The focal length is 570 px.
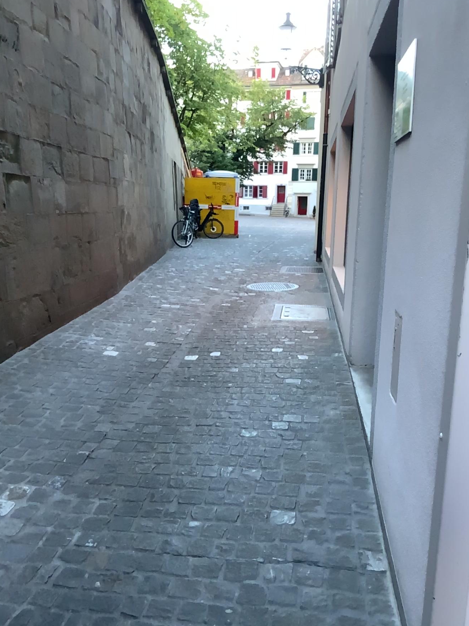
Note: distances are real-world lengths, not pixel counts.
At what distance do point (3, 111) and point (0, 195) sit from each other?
25.1 inches

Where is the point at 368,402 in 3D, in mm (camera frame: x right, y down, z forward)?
(732, 487, 3136)

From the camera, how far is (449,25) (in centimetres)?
138

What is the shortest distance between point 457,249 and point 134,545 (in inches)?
61.4

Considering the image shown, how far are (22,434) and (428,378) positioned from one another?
2.26 m

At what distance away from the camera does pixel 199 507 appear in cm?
235

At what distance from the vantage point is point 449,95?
1380 millimetres

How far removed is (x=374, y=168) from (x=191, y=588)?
2667mm

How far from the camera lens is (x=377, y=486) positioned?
7.76 ft

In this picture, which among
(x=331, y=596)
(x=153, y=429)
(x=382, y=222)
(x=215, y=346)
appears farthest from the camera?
(x=215, y=346)

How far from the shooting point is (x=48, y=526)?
7.34 ft

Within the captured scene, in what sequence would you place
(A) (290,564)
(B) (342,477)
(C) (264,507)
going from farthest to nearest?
(B) (342,477), (C) (264,507), (A) (290,564)

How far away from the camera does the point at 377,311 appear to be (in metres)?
3.26

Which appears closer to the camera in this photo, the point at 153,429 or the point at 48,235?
the point at 153,429

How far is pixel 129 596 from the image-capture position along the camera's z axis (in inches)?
72.9

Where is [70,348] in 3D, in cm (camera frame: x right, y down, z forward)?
(-129, 28, 450)

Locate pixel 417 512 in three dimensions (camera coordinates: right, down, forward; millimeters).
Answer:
(498, 543, 1574)

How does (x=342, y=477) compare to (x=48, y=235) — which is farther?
(x=48, y=235)

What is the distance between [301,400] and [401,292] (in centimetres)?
155

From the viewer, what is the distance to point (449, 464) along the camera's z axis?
1.28 metres

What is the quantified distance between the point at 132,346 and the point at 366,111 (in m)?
2.48

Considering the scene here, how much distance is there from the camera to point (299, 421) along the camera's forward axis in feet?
10.4
